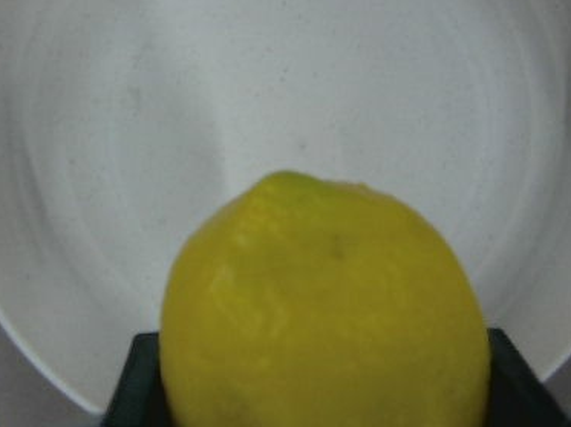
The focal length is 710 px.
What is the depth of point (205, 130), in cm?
21.6
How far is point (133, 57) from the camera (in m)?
0.210
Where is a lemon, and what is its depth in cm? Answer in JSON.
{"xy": [325, 349], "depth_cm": 12.3}
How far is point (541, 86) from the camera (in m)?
0.212
